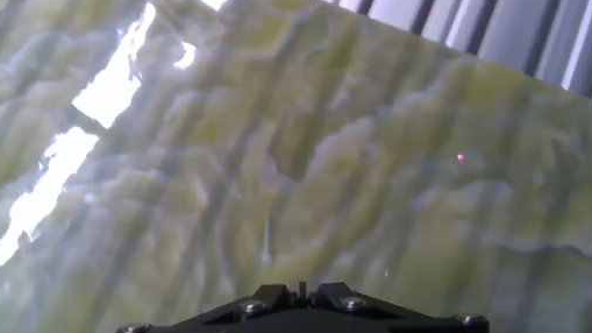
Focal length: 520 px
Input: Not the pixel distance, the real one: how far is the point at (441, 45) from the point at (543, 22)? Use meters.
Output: about 0.072 meters
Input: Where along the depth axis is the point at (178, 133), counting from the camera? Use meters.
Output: about 0.358 meters
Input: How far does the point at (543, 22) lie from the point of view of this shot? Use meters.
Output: about 0.351 meters
